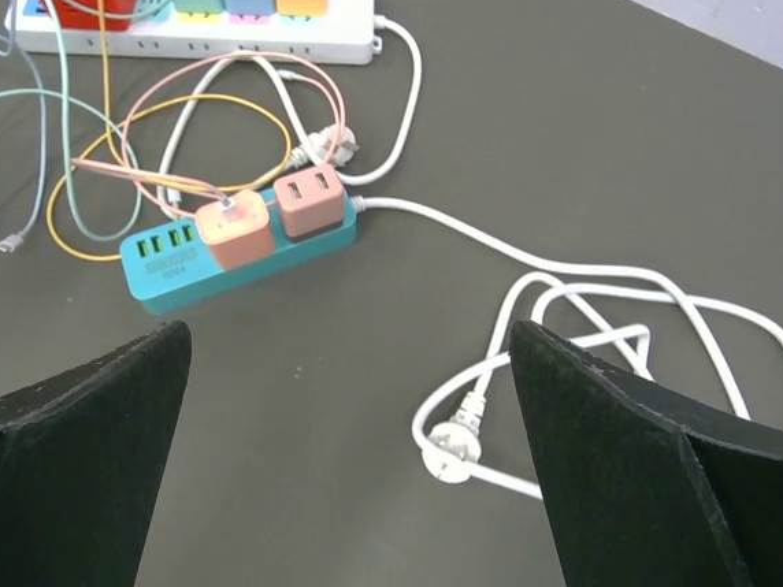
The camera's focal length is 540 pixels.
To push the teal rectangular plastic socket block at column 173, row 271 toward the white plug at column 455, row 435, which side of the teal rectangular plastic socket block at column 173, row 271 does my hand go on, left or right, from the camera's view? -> Left.
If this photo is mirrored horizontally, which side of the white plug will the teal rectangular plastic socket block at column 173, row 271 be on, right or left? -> Right.
